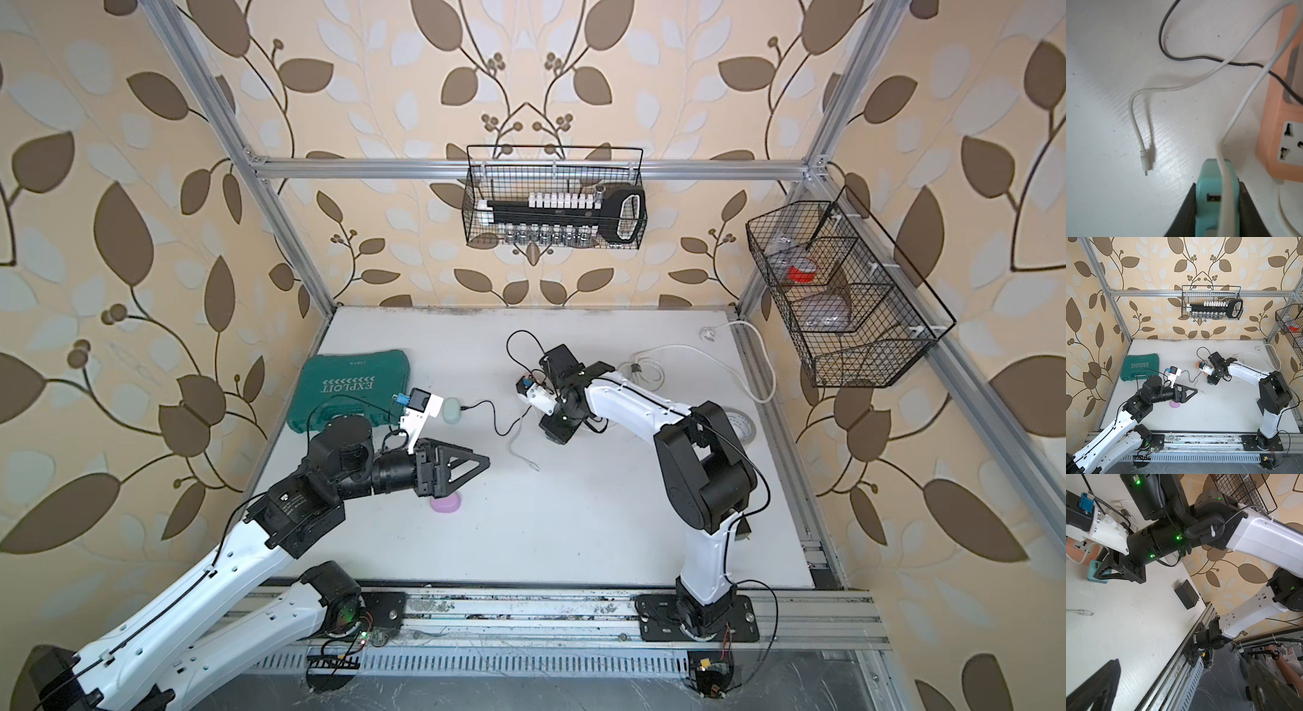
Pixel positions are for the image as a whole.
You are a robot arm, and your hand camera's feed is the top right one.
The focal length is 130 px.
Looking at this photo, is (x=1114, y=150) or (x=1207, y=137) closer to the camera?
(x=1207, y=137)

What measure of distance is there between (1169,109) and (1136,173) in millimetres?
77

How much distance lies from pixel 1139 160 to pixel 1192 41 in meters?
0.13

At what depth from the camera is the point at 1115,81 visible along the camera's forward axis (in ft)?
0.51

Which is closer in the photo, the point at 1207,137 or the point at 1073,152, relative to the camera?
the point at 1207,137

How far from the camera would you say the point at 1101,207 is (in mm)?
179

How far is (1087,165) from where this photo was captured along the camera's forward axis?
0.17 meters

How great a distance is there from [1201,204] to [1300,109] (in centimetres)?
9.6

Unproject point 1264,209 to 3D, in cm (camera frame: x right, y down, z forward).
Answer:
(9.1, 9.8, 13.6)

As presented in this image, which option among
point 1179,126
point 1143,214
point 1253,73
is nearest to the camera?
point 1253,73

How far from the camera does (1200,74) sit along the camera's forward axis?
13.3 centimetres

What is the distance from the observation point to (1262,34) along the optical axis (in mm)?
114

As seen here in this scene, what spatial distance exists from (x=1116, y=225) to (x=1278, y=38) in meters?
0.26

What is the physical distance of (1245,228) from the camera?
0.06 meters

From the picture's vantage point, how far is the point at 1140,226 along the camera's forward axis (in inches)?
6.80

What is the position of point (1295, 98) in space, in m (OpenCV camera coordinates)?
(0.073, -0.012, 0.073)

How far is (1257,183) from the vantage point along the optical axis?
0.13 metres
